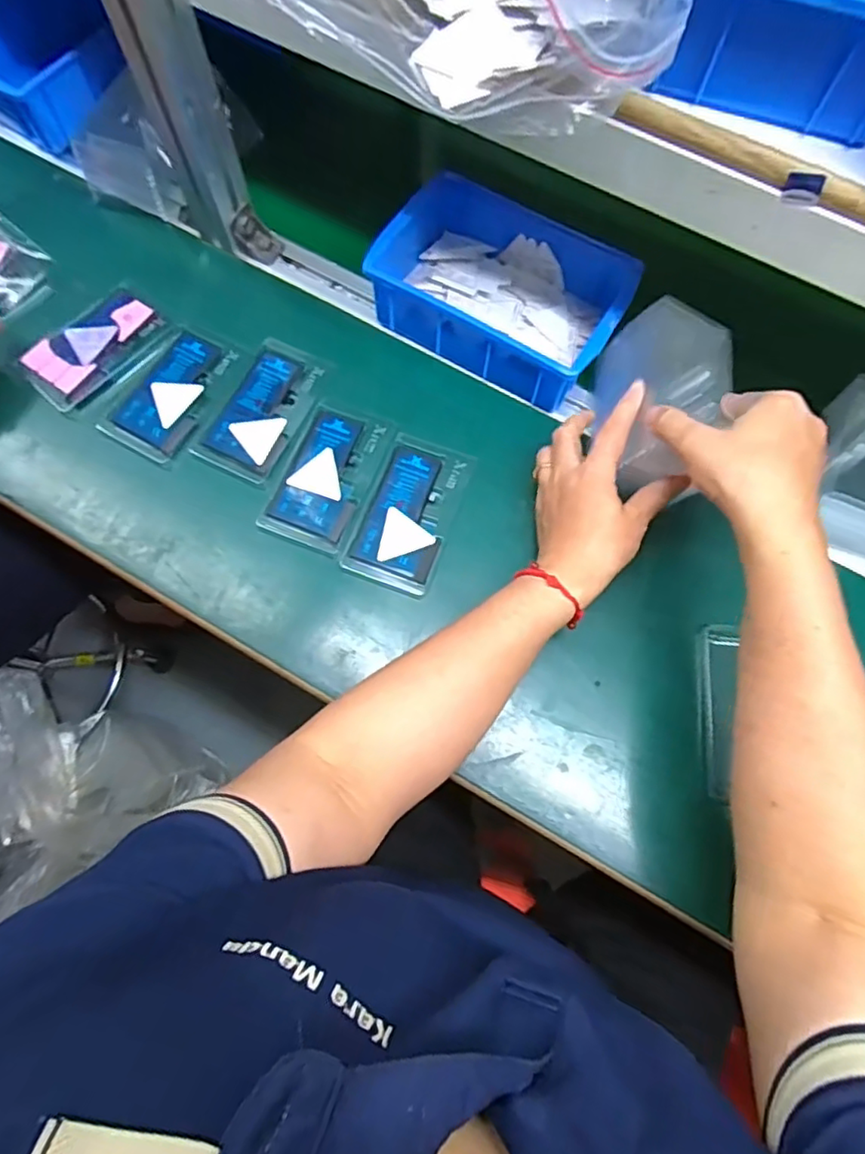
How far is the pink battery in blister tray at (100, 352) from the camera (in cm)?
52.7
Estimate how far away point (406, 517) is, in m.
0.483
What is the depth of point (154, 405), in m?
0.509
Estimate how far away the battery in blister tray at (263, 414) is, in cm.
51.3
